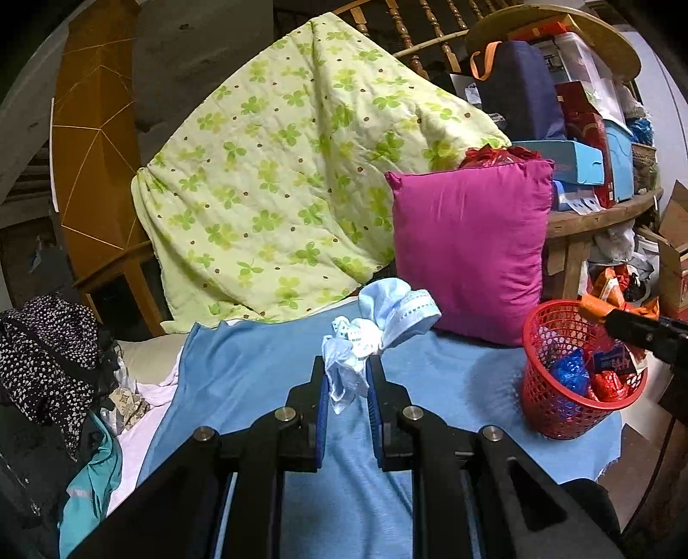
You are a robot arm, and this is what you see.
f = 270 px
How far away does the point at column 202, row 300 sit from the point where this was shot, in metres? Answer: Roughly 1.036 m.
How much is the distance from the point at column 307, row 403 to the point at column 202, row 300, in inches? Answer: Roughly 44.1 in in a straight line.
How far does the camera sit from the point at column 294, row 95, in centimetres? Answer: Depth: 90.0 cm.
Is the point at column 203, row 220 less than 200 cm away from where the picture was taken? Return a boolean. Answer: true
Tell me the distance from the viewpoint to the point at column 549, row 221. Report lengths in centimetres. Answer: I'd estimate 40.9 cm.
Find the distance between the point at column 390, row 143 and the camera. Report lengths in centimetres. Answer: Roughly 69.8 cm from the viewpoint.
